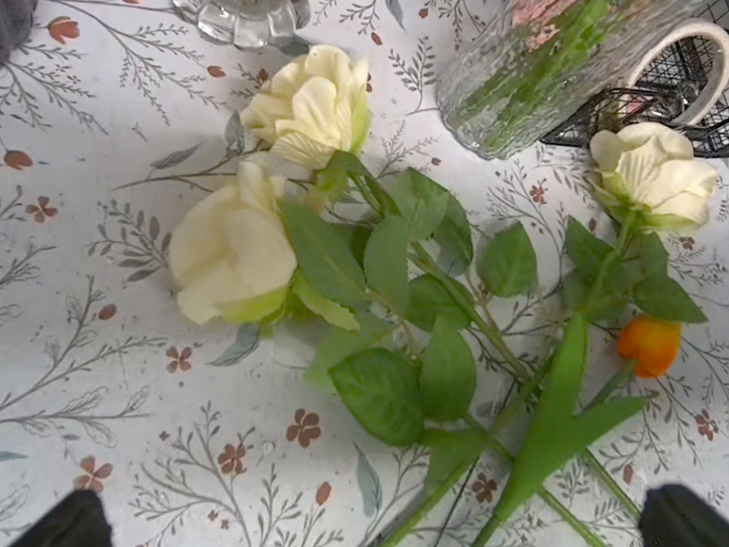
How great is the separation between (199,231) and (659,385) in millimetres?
311

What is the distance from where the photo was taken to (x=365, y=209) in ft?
1.061

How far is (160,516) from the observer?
0.251 meters

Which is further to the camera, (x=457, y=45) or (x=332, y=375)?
(x=457, y=45)

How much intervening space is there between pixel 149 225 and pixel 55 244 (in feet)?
0.136

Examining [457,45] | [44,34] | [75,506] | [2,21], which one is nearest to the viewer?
[75,506]

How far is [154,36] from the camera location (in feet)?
0.989

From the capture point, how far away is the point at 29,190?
0.260 metres

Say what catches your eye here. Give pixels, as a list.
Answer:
- tape roll (686, 57)

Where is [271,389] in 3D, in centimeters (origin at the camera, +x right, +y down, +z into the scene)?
(-4.5, 5.1, 28.1)

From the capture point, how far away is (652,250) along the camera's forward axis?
38.0 cm

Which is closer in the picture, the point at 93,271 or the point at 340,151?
the point at 93,271

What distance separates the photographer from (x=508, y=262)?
0.334 meters

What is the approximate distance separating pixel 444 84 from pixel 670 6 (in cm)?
14.3

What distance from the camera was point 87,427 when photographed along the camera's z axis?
9.77 inches

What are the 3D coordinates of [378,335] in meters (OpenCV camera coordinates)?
(0.007, 0.027, 0.279)

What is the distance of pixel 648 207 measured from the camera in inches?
14.42
